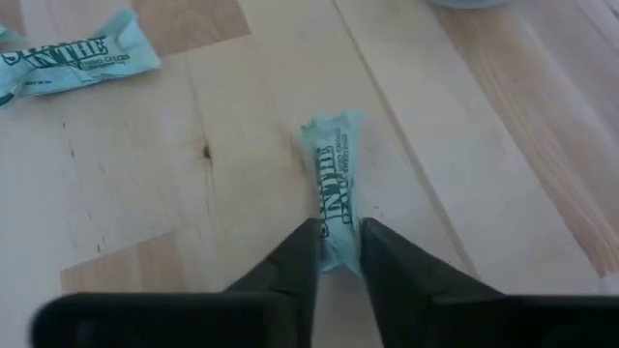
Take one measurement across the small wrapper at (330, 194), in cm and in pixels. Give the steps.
Actual size: about 5.3 cm
Edge pixels: (330, 118), (330, 269)
Size in pixels = 269 - 118 = 151 px
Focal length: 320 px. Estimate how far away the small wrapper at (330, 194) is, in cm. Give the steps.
Distance = focal length * actual size / size in pixels = 320 * 5.3 / 151 = 11.2 cm
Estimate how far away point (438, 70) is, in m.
0.142
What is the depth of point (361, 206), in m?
0.119
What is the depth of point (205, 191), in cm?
11.6
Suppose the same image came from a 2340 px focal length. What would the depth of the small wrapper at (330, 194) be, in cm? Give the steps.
Distance = focal length * actual size / size in pixels = 2340 * 5.3 / 151 = 82.1 cm
